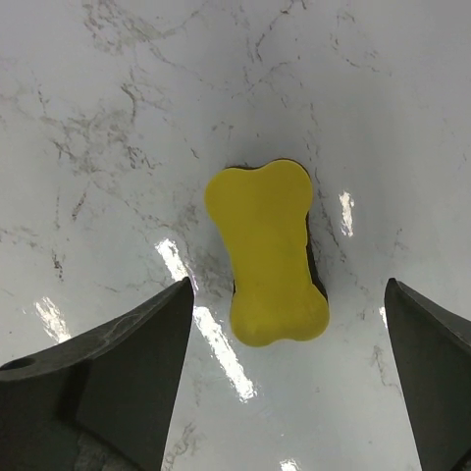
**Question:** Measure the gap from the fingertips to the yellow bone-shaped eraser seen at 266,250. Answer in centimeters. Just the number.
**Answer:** 1.8

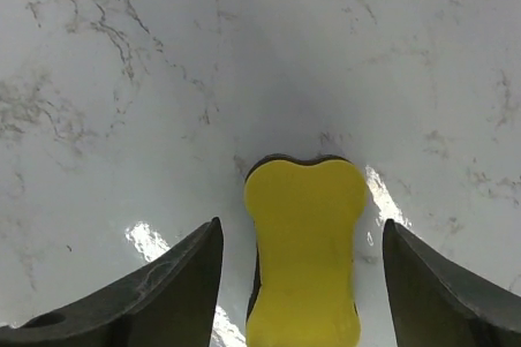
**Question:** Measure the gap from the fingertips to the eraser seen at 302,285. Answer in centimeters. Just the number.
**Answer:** 1.7

